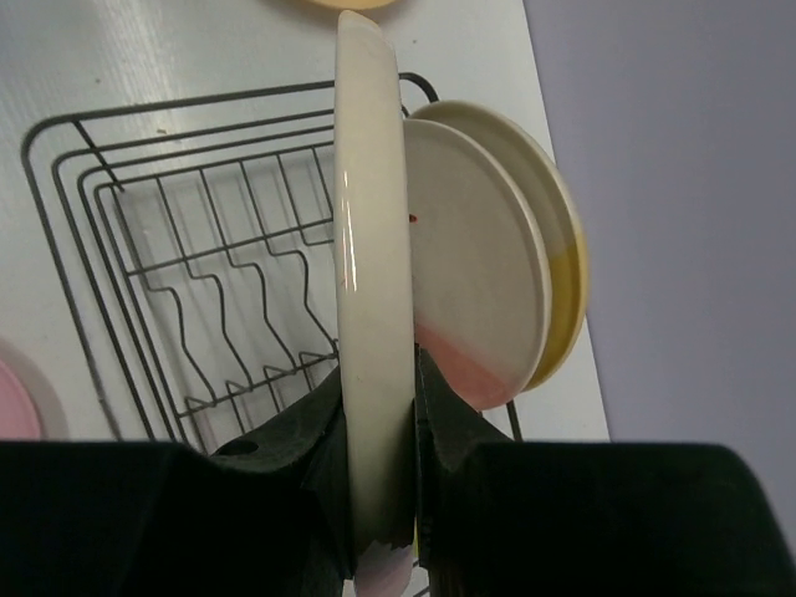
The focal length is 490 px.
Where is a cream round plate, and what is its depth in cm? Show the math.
Location: (479, 260)
Opposite edges: (474, 142), (488, 407)
Apparent span = sqrt((488 - 474)**2 + (407 - 142)**2) = 265 px
Actual span ~ 17.1 cm
Distance from the camera = focal length * actual span / apparent span = 490 * 17.1 / 265 = 31.6 cm
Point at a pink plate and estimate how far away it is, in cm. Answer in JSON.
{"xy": [20, 423], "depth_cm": 32.6}
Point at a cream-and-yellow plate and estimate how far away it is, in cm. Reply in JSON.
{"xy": [526, 162], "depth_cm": 27.0}
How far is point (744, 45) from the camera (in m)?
0.366
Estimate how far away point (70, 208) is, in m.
0.338
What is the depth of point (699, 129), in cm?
41.1
